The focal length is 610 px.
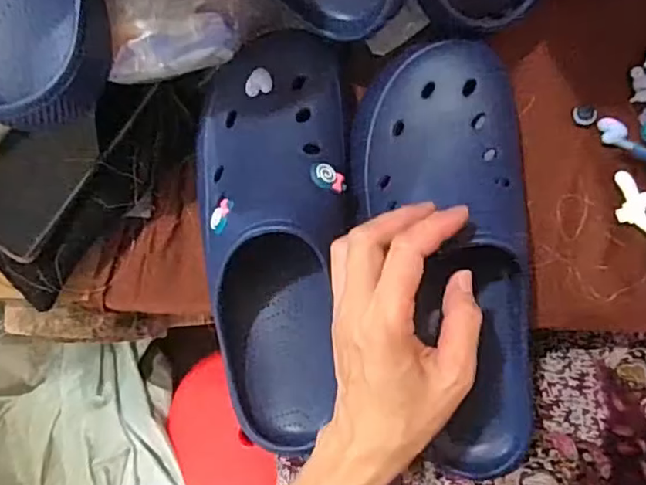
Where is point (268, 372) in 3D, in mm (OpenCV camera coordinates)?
(-39, 94, 441)

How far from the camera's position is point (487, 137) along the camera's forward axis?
0.384m

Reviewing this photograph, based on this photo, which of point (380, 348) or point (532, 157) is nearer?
point (380, 348)

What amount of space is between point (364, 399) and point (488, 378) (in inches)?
5.60

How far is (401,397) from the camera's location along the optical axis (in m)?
0.302

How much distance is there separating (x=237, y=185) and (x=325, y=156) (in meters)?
0.062

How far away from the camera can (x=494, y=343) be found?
0.416 m

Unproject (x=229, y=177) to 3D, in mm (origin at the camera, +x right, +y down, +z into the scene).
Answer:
(-63, -44, 413)

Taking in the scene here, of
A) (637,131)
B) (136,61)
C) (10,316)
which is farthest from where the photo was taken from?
(10,316)

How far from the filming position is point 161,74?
398 millimetres

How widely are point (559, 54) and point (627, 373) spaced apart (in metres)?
0.270

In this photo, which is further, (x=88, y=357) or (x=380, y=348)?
(x=88, y=357)

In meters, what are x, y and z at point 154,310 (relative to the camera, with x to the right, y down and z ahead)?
(-0.135, 0.054, 0.491)

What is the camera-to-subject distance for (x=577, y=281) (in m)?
0.428

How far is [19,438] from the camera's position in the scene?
101.8 centimetres

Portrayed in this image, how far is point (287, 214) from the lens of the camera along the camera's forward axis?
1.240ft

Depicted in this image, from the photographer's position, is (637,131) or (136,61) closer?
(136,61)

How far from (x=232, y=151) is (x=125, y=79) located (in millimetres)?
81

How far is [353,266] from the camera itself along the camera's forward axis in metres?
0.321

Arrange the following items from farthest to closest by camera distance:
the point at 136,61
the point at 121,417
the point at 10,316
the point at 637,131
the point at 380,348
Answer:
the point at 121,417
the point at 10,316
the point at 637,131
the point at 136,61
the point at 380,348

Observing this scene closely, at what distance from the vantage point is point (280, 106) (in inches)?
16.08

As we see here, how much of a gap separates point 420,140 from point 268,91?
0.109 m

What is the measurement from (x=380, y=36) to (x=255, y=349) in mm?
255
